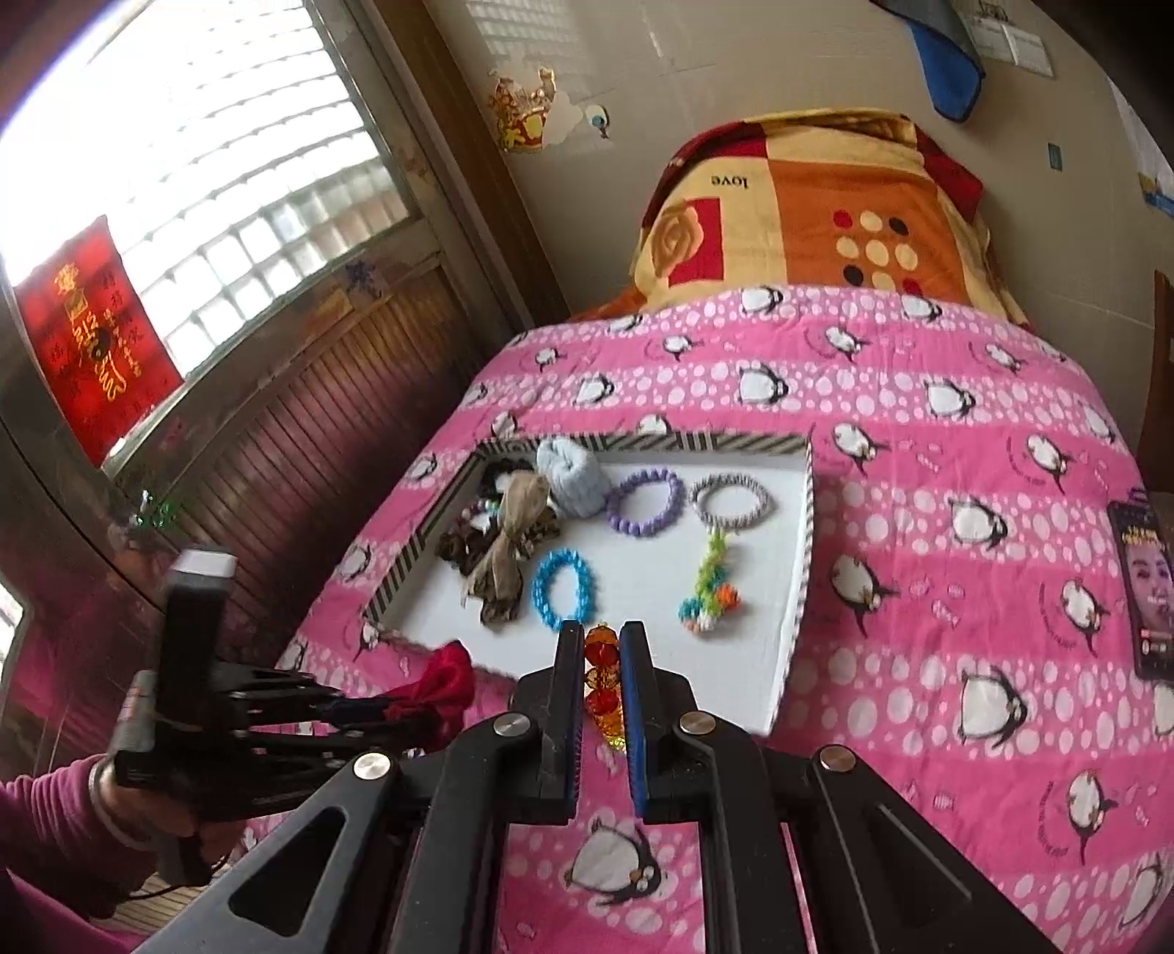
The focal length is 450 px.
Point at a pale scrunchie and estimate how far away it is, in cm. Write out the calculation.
Pixel: (577, 474)
Edge pixels: (549, 486), (600, 465)
Apparent size = sqrt((600 - 549)**2 + (486 - 465)**2) = 55 px
True size ~ 4.4 cm
Depth = focal length * true size / apparent size = 450 * 4.4 / 55 = 36.0 cm
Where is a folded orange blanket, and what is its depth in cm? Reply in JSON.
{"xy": [808, 213], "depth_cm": 44.8}
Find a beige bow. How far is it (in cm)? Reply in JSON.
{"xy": [507, 551], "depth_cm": 34.6}
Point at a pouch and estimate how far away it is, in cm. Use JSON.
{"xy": [445, 683], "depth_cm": 23.3}
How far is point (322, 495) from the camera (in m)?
0.569
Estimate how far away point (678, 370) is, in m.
0.470
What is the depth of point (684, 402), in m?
0.443
